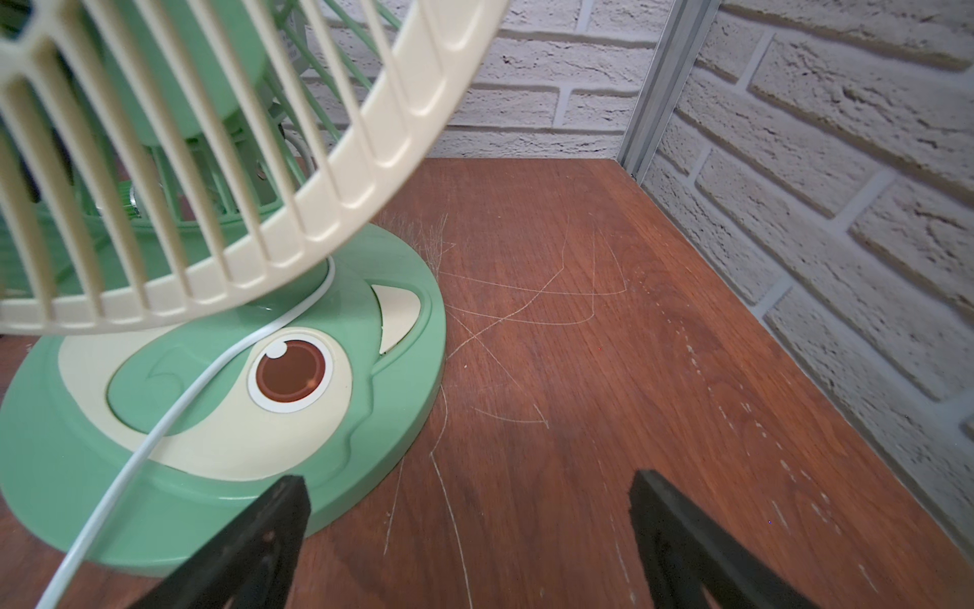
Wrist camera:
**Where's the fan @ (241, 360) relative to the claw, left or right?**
Left.

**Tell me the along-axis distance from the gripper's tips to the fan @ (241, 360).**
Around 0.084 metres.

